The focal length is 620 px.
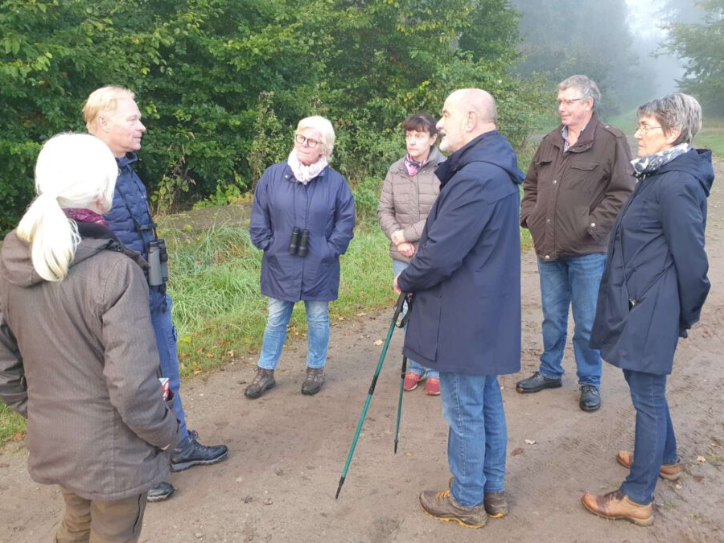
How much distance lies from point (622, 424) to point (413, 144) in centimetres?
242

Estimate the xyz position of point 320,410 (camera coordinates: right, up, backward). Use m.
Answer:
(-0.30, -1.00, -4.46)

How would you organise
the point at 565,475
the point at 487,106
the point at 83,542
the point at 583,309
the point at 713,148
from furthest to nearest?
the point at 713,148 > the point at 583,309 > the point at 565,475 > the point at 487,106 > the point at 83,542

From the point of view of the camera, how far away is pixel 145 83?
29.6 ft

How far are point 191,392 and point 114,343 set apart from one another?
2.80 metres

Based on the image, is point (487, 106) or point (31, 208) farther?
point (487, 106)

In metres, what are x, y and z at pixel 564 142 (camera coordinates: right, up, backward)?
(1.43, 0.91, -4.41)

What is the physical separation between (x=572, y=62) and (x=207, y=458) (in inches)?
1695

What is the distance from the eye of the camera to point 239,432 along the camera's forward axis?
4144 millimetres

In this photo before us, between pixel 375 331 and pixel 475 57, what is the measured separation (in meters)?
12.1

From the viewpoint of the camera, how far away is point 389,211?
4.83 metres

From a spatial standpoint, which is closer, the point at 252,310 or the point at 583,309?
the point at 583,309

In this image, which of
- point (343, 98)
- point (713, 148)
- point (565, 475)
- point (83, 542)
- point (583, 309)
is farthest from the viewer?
point (713, 148)

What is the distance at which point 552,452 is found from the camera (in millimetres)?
3903

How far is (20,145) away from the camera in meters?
7.19

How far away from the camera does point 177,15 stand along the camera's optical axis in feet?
30.8

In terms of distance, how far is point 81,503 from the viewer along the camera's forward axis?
2323 millimetres

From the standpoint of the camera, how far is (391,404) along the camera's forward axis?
4.54 m

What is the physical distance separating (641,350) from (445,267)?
1103 millimetres

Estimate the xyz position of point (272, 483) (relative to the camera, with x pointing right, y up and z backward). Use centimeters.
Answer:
(-51, -121, -356)

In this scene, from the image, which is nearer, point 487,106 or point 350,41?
point 487,106

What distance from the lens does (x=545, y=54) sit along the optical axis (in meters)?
44.5

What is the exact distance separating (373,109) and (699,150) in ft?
33.7
